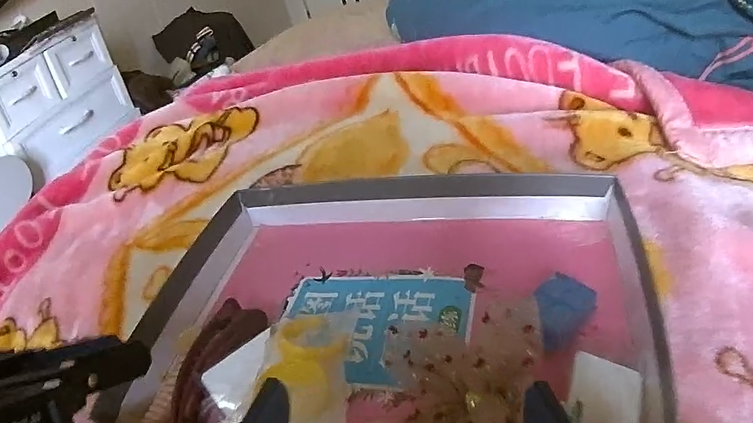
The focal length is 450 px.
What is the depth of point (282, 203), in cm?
35.3
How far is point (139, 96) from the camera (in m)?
1.349
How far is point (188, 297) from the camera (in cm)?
29.7
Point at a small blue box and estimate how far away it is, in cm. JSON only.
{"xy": [564, 299], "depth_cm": 22.4}
